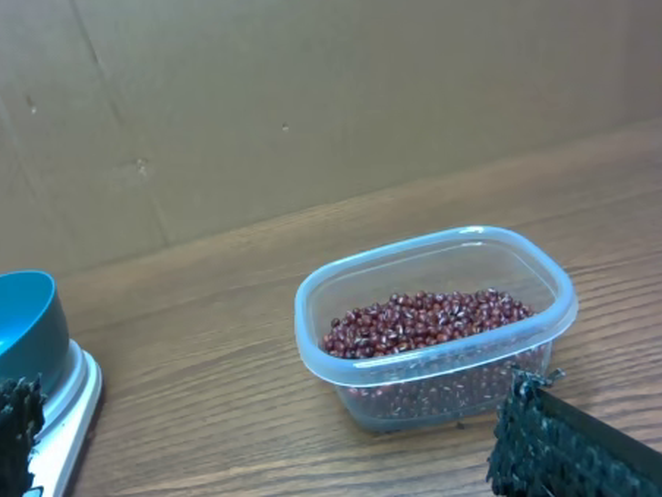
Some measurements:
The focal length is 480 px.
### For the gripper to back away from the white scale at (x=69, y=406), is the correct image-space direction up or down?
up

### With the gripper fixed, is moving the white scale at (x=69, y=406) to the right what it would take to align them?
Yes.

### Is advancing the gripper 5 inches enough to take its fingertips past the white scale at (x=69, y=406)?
No.

